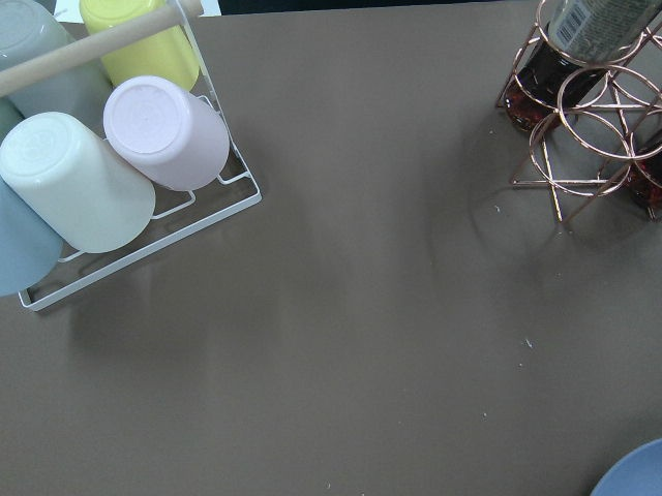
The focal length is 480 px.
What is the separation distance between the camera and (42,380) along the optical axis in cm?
40.0

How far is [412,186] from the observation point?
1.525ft

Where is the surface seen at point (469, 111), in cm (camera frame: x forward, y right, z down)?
(49.6, 14.2, -14.4)

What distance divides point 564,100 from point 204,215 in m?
0.347

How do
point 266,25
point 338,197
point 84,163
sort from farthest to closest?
point 266,25 → point 338,197 → point 84,163

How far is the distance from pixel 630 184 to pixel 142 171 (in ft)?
1.399

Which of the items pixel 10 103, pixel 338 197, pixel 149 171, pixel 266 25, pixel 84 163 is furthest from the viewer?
pixel 266 25

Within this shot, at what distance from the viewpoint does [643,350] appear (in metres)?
0.407

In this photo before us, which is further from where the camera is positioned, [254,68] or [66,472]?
[254,68]

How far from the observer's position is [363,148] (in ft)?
1.575

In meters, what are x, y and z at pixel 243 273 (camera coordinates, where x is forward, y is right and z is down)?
(0.434, -0.079, 0.020)

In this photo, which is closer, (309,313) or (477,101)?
(309,313)

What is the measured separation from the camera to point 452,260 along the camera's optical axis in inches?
17.21

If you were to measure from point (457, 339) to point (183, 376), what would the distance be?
0.233 meters

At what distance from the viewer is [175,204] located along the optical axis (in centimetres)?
45.6

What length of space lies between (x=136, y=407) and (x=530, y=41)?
479 millimetres

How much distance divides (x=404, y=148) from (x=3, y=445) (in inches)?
17.11

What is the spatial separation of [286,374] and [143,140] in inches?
8.45

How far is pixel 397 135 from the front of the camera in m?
0.485

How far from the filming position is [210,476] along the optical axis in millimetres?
373

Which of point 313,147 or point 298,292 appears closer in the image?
point 298,292

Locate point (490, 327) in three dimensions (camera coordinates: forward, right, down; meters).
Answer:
(0.415, 0.137, 0.066)

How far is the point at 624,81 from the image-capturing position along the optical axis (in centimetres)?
50.8
